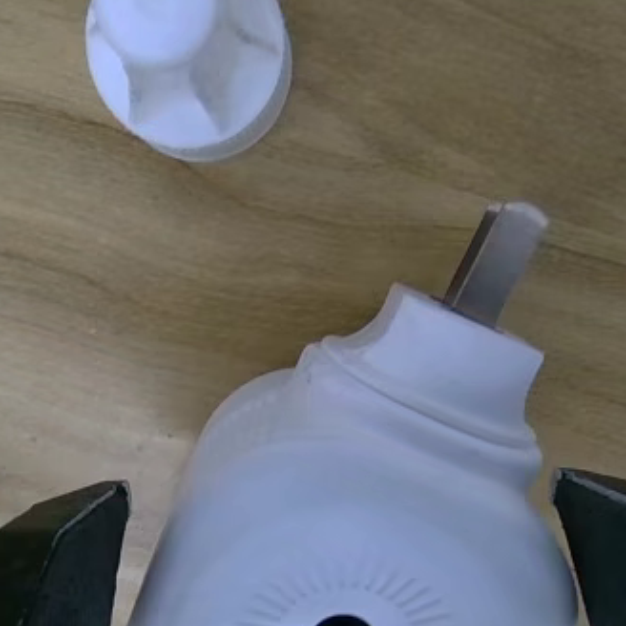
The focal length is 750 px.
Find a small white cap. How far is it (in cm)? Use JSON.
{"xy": [189, 54], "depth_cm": 8.5}
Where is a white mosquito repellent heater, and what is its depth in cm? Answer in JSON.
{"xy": [357, 617], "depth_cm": 9.1}
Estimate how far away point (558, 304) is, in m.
0.12
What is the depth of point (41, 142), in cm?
11.1
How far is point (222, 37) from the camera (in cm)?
8.7
